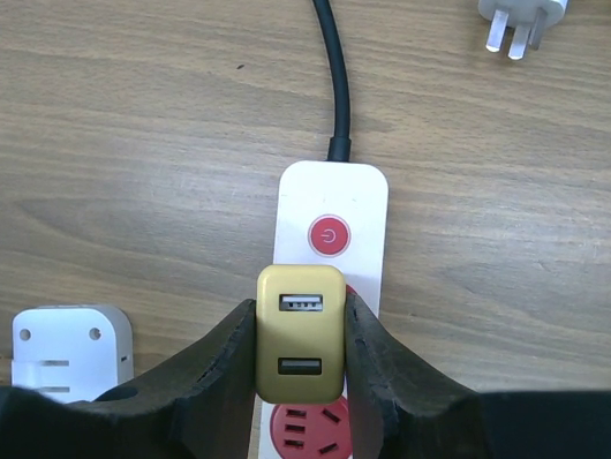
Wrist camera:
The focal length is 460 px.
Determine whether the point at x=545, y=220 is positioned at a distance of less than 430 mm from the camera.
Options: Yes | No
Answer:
Yes
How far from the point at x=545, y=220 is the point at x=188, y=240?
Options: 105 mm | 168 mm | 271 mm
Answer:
168 mm
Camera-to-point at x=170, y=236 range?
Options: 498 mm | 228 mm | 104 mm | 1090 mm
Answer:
228 mm
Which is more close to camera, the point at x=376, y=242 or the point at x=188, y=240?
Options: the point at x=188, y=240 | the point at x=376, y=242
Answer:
the point at x=376, y=242
